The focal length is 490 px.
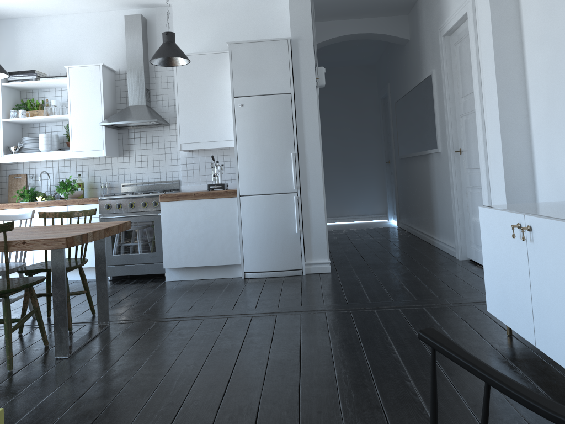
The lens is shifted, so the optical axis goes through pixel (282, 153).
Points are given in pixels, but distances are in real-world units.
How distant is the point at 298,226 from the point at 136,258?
5.71 feet

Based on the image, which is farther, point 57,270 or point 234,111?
point 234,111

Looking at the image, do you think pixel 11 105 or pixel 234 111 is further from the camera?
pixel 11 105

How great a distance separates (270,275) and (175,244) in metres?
1.00

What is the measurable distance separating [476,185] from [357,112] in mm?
5230

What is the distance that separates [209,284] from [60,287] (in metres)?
1.93

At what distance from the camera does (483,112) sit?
4181 millimetres

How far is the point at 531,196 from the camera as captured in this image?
3.35 m

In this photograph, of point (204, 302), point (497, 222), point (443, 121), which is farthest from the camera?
point (443, 121)

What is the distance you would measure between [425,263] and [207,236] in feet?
7.34

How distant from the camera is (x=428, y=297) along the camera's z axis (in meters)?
3.68

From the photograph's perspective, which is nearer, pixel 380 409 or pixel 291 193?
pixel 380 409

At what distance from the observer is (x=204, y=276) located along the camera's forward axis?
4.90 metres

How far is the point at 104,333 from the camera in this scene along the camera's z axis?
3297mm

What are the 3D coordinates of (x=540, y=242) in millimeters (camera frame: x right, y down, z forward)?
(1137, 390, 2141)

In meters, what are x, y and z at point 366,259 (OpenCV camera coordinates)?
(0.94, 1.18, 5.44)

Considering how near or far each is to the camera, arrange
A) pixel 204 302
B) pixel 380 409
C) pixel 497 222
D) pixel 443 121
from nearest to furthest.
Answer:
pixel 380 409
pixel 497 222
pixel 204 302
pixel 443 121

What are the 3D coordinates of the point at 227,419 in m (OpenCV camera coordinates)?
(-0.23, 1.09, 2.00)

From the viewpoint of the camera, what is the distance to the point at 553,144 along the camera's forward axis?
10.1 ft

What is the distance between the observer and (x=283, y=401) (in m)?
2.13

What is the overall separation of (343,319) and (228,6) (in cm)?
384

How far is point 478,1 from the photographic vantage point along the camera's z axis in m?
3.63

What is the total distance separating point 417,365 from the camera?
2.43 metres
